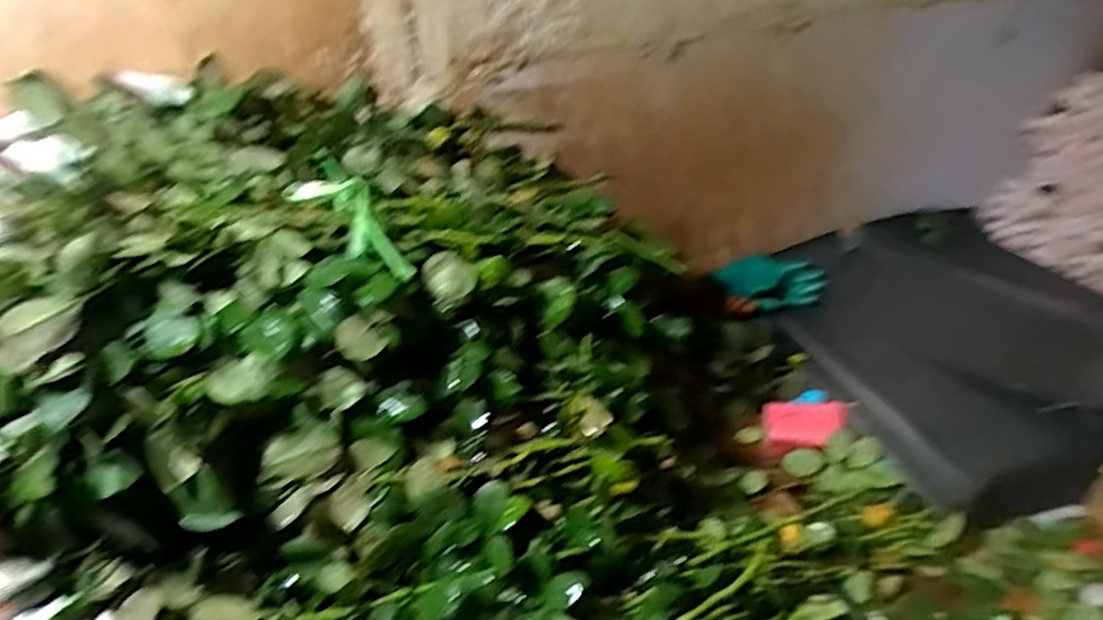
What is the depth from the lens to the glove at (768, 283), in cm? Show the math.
Edges: (711, 278), (827, 278)
Actual span parallel to the image plane ≈ 21.0 cm
Span in pixels = 827 − 711 = 116 px
Focal length ≈ 660 px
Distance = focal length × actual span ÷ span in pixels = 660 × 21.0 ÷ 116 = 119.5 cm
